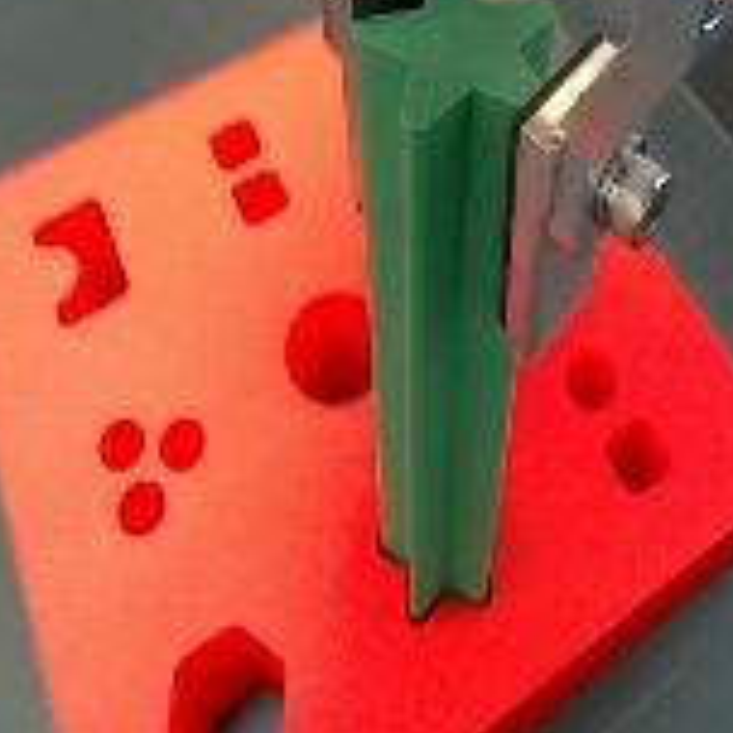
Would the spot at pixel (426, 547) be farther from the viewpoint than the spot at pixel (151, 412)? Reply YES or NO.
NO.
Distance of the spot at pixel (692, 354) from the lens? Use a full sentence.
The camera sees the spot at pixel (692, 354) at a depth of 10.0 inches.
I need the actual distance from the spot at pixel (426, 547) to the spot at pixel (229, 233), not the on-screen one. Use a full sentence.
As the crow flies, the spot at pixel (426, 547) to the spot at pixel (229, 233) is 5.2 inches.
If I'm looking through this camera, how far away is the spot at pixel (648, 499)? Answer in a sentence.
The distance between the camera and the spot at pixel (648, 499) comes out to 9.2 inches.
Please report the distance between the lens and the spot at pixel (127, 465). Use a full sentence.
The estimated depth of the spot at pixel (127, 465) from the camera is 10.4 inches.
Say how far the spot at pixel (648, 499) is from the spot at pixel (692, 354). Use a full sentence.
The real-world distance between the spot at pixel (648, 499) and the spot at pixel (692, 354) is approximately 1.9 inches.
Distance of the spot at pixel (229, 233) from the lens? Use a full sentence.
The distance from the camera to the spot at pixel (229, 233) is 11.4 inches.
